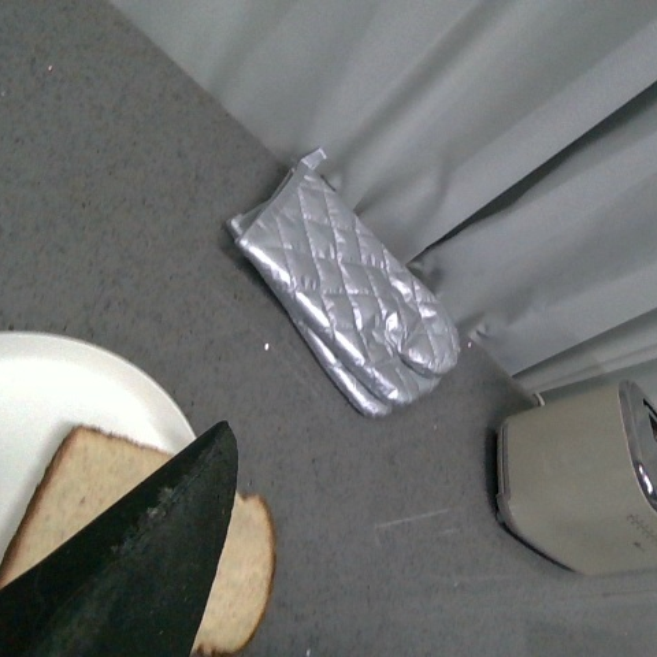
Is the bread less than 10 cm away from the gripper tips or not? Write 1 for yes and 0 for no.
0
